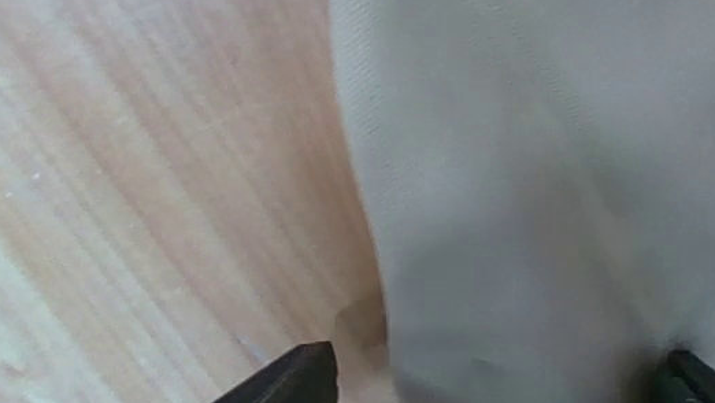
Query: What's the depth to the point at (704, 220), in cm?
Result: 13.3cm
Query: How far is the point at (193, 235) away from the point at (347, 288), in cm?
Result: 2.7cm
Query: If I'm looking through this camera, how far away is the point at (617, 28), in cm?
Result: 12.7cm
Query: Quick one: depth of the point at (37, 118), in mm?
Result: 153mm
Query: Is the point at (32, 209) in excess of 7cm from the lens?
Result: yes
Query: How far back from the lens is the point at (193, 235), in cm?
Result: 15.5cm
